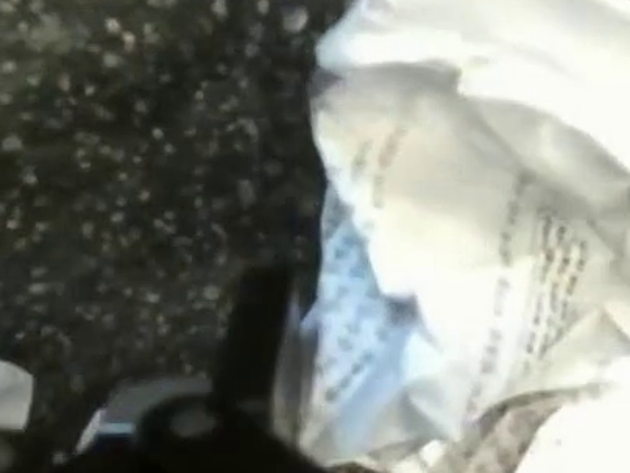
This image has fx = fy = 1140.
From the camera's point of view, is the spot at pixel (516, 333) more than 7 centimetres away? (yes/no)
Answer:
Yes.
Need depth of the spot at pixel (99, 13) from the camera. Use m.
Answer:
0.150 metres.
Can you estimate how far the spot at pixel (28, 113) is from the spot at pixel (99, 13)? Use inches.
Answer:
0.7 inches.
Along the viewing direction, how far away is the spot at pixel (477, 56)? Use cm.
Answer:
14.8 centimetres.
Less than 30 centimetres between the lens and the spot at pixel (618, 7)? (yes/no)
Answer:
Yes.
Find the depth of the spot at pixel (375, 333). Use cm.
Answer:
16.0 centimetres.
